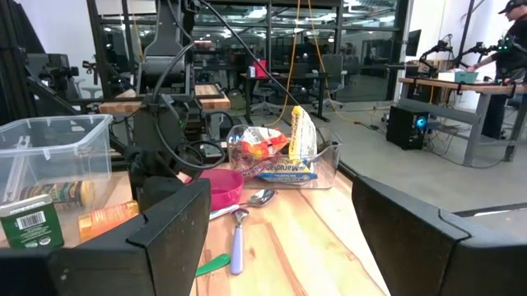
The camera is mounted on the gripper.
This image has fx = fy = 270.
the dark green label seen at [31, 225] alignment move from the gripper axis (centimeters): 33.9 left / 18.3 down
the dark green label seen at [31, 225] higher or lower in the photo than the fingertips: lower
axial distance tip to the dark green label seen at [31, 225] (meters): 0.217
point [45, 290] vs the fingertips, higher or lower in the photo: lower
